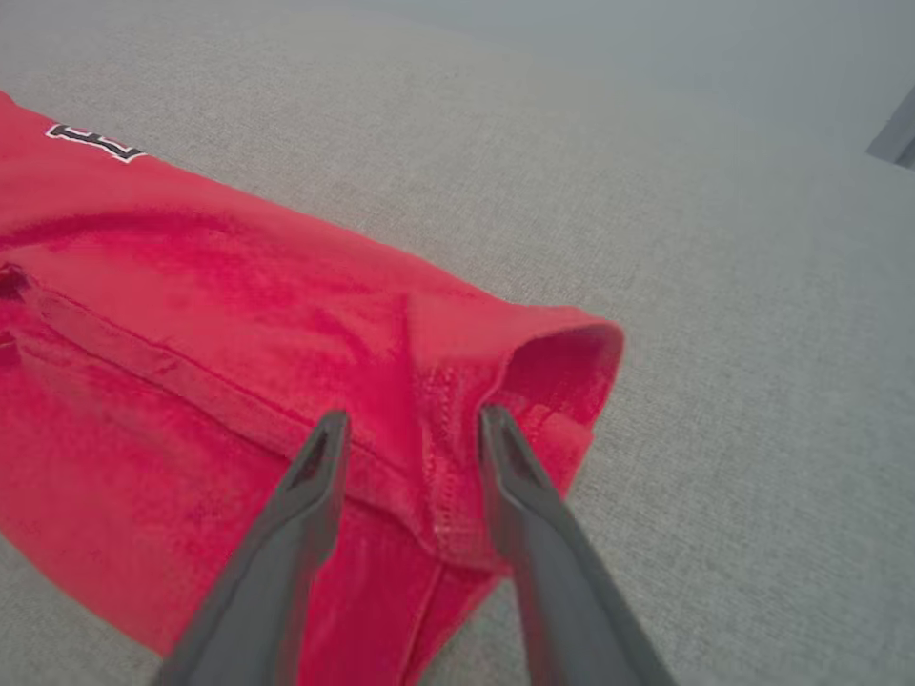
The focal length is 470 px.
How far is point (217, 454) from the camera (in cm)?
14.6
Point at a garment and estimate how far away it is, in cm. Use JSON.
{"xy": [121, 325], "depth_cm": 15.3}
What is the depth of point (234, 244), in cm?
18.7
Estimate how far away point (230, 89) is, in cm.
27.3
